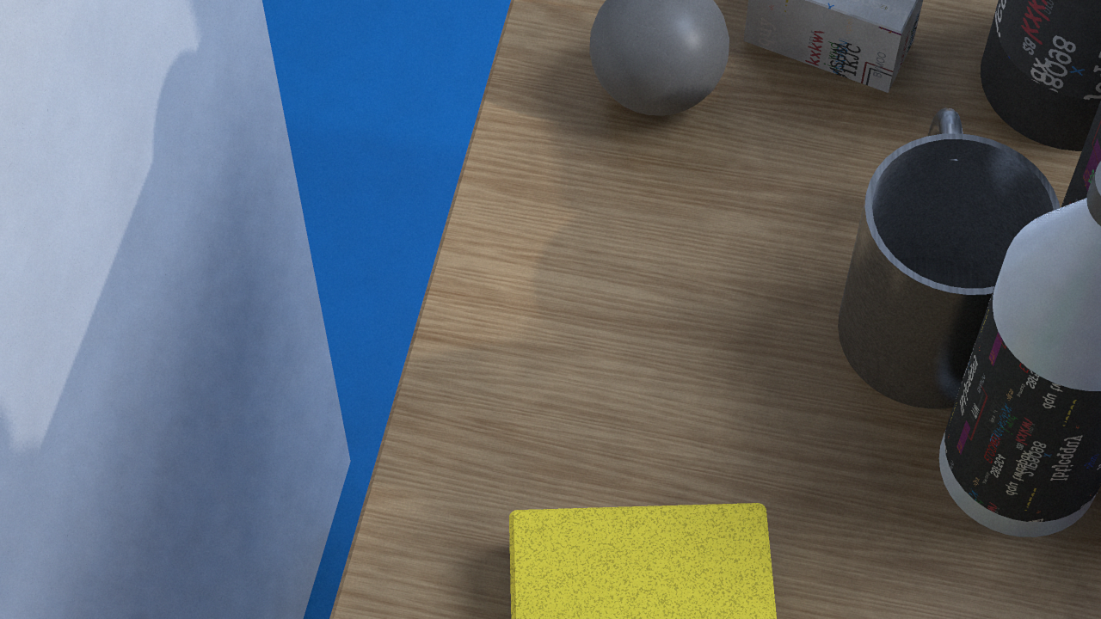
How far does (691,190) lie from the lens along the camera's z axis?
95.4 cm

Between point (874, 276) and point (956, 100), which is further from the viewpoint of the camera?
point (956, 100)

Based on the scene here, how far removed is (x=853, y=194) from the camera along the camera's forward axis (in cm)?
95.3

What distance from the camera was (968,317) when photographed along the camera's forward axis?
32.50 inches

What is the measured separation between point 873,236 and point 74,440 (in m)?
0.473

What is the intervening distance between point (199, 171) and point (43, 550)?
0.870 feet

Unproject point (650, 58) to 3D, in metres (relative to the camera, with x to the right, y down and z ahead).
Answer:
(0.046, -0.116, 0.927)

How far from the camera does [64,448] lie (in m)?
1.062

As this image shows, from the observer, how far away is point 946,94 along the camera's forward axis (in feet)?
3.229

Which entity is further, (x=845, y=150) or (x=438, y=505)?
(x=845, y=150)

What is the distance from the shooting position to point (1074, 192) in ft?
2.961

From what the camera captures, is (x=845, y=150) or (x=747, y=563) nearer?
(x=747, y=563)

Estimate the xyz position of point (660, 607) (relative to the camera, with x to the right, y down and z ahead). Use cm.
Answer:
(4.4, 12.0, 80.6)

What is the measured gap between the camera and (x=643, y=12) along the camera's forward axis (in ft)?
3.044

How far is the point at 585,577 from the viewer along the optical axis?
0.813 meters

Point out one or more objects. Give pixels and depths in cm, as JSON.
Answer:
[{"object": "mug", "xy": [943, 237], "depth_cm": 91.4}]

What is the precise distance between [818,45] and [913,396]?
19.4 centimetres

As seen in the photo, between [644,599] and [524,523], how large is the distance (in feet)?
0.195
